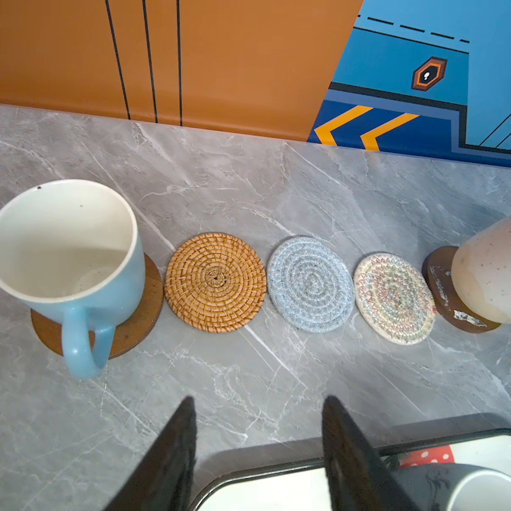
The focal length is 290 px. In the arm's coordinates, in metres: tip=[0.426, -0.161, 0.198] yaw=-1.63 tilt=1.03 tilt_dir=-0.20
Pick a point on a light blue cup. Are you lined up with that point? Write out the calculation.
Light blue cup: at (62, 238)
Spot straight below the gripper: (210, 431)
Gap right in the image: about -0.129 m
Gap up in the image: about 0.122 m
Image right, in the arm's axes = (cos(yaw), sin(yaw)) = (cos(-1.63), sin(-1.63)) = (-0.059, -0.998)
Image up, in the arm's axes = (-sin(yaw), cos(yaw)) = (0.998, -0.059)
Move = gap right * image right + gap up * image up = -0.129 * (-0.059, -0.998) + 0.122 * (0.998, -0.059) = (0.129, 0.122) m
New position = tip + move = (0.426, -0.161) + (0.129, 0.122) = (0.555, -0.039) m
Distance to move = sqrt(0.129^2 + 0.122^2) = 0.178 m
Lined up (within 0.02 m)? 0.178 >= 0.02, so no
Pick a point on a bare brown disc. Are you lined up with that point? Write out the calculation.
Bare brown disc: at (216, 272)
Spot straight below the gripper: (210, 431)
Gap right in the image: about -0.005 m (measured parallel to the ground, though from here the point appears right of the landing spot)
Gap up in the image: about 0.138 m
Image right, in the arm's axes = (cos(yaw), sin(yaw)) = (cos(-1.63), sin(-1.63)) = (-0.059, -0.998)
Image up, in the arm's axes = (-sin(yaw), cos(yaw)) = (0.998, -0.059)
Move = gap right * image right + gap up * image up = -0.005 * (-0.059, -0.998) + 0.138 * (0.998, -0.059) = (0.138, -0.003) m
New position = tip + move = (0.426, -0.161) + (0.138, -0.003) = (0.564, -0.164) m
Distance to move = sqrt(0.138^2 + (-0.003)^2) = 0.138 m
Lined up (within 0.02 m)? 0.138 >= 0.02, so no
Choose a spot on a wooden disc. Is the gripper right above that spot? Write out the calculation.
Wooden disc: at (451, 307)
Spot straight below the gripper: (210, 431)
Gap right in the image: about 0.278 m
Gap up in the image: about 0.118 m
Image right, in the arm's axes = (cos(yaw), sin(yaw)) = (cos(-1.63), sin(-1.63)) = (-0.059, -0.998)
Image up, in the arm's axes = (-sin(yaw), cos(yaw)) = (0.998, -0.059)
Move = gap right * image right + gap up * image up = 0.278 * (-0.059, -0.998) + 0.118 * (0.998, -0.059) = (0.101, -0.284) m
New position = tip + move = (0.426, -0.161) + (0.101, -0.284) = (0.527, -0.445) m
Distance to move = sqrt(0.101^2 + (-0.284)^2) = 0.301 m
Lined up (within 0.02 m)? 0.301 >= 0.02, so no
